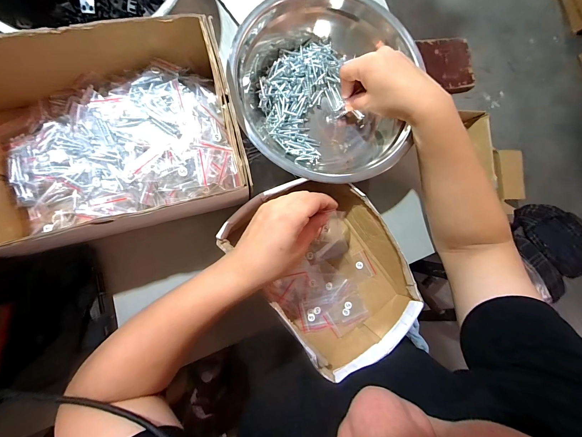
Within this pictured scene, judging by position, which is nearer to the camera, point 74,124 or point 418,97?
point 418,97

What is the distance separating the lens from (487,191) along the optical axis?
0.319m

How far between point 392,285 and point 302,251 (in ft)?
0.575

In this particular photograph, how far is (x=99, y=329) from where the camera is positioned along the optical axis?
324 millimetres

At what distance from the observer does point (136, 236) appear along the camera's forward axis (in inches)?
13.65

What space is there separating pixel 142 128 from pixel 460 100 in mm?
1448

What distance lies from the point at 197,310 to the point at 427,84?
0.342 metres

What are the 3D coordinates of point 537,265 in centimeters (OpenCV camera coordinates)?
(66.3, 12.8, 71.9)

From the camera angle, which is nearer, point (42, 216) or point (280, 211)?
point (280, 211)

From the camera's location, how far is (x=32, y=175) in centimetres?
32.9

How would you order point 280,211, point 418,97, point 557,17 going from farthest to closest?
point 557,17
point 418,97
point 280,211

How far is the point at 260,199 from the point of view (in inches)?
12.41

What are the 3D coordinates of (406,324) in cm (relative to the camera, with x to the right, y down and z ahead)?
(14.1, 13.0, 32.7)

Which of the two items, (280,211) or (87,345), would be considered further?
(87,345)

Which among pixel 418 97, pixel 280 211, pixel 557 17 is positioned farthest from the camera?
pixel 557 17

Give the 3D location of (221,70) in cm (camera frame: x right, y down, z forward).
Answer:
(-7.4, -15.7, 28.8)

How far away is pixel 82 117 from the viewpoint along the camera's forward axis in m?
0.323

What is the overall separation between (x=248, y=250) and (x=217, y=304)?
61 millimetres

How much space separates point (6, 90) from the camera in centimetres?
34.4

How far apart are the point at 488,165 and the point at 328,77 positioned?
632 mm

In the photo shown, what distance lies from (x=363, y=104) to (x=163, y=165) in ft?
0.841

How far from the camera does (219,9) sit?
396 mm

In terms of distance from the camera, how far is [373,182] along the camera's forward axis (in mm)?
407
